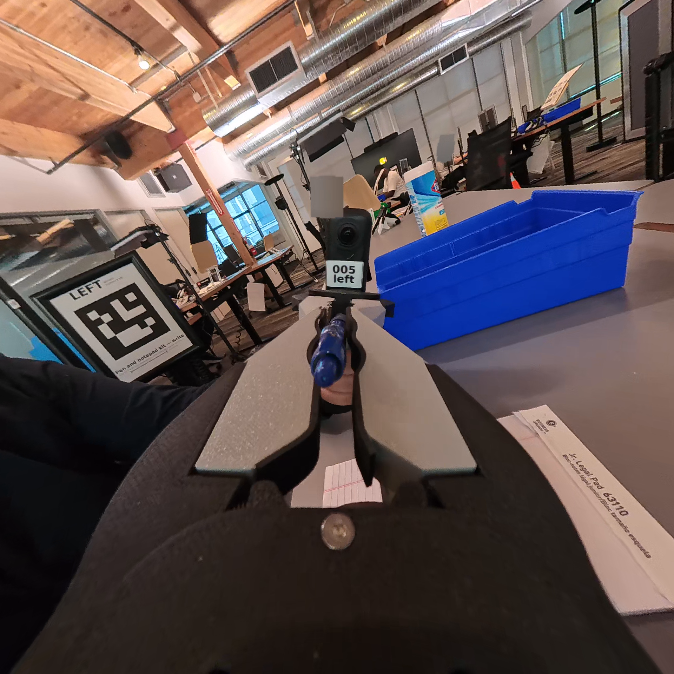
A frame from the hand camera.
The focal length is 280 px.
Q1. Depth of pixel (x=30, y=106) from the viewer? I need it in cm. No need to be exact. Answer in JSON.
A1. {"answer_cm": 318}

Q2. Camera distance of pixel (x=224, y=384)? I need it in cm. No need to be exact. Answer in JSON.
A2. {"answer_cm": 9}

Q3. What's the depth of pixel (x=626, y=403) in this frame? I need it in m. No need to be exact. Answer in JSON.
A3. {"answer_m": 0.21}

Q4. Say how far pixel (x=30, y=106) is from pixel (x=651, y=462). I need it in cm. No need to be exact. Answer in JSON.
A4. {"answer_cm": 543}

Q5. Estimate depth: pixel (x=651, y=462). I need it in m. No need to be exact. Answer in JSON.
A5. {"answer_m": 0.18}

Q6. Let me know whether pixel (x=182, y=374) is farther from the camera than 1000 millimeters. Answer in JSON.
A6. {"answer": true}

